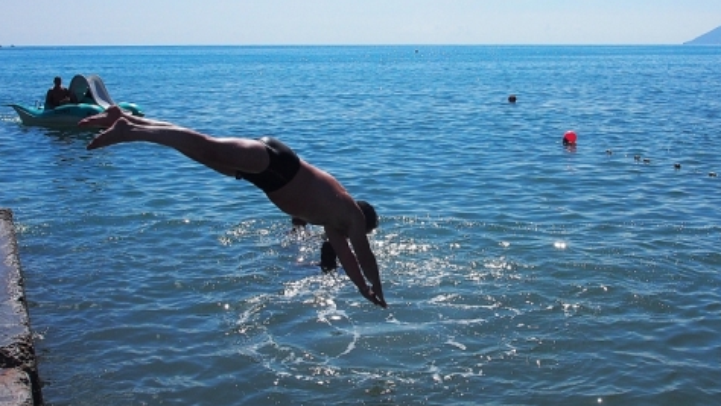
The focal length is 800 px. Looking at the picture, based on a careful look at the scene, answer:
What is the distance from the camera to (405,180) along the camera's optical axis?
19.3 m

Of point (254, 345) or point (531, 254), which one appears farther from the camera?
point (531, 254)

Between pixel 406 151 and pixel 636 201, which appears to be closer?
pixel 636 201

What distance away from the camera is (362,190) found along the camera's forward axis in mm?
18164

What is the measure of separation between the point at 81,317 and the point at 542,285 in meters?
5.99

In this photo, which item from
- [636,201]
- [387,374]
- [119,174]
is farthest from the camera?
[119,174]

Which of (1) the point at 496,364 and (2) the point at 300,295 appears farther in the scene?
(2) the point at 300,295

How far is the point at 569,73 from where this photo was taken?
256ft

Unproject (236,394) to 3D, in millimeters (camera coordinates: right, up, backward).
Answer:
(-1234, -1936, -8330)

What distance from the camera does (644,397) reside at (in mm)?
7698

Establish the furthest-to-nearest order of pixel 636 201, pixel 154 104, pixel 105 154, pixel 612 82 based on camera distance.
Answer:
pixel 612 82 → pixel 154 104 → pixel 105 154 → pixel 636 201

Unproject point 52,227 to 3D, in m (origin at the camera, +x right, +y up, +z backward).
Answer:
(-5.52, -0.44, -15.32)

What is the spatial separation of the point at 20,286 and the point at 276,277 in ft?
13.5

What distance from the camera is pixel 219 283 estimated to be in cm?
1169

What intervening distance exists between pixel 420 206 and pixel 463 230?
2.27 metres

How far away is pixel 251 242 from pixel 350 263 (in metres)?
6.10

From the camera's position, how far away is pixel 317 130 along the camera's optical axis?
31.2 meters

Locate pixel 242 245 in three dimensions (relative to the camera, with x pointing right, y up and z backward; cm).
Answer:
(-193, -71, -1370)

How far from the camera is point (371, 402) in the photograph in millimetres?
8000

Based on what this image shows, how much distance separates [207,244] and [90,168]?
985 cm

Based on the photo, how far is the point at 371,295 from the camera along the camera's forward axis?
8.14 metres

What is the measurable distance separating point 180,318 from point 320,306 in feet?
5.74

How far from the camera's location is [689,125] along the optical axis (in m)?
29.3
